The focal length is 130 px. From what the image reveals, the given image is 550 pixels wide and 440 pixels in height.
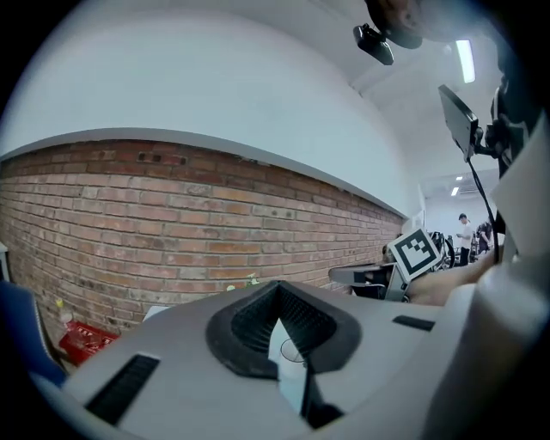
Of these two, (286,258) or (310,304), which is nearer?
(310,304)

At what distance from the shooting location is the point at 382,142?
1145 millimetres

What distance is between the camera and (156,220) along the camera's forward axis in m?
0.405

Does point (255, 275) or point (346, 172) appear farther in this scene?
point (346, 172)

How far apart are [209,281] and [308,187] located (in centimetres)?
70.5

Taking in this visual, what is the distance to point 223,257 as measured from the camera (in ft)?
1.706

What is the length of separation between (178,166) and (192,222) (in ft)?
0.792

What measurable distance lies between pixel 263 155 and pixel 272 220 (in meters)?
0.299

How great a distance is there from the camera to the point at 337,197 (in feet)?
2.814

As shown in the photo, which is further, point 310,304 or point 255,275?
point 255,275

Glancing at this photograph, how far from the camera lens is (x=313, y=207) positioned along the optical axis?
74.9 centimetres

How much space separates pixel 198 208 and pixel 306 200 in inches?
21.80

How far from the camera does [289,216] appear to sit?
673mm

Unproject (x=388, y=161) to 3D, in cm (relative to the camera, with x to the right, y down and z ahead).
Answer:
(136.4, -69.1, 117.5)

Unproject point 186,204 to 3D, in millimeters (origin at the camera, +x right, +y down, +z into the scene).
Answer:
(-354, -55, 459)

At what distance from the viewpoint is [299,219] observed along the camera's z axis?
702 millimetres

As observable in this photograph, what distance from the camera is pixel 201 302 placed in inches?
2.76

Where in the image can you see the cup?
(292, 351)
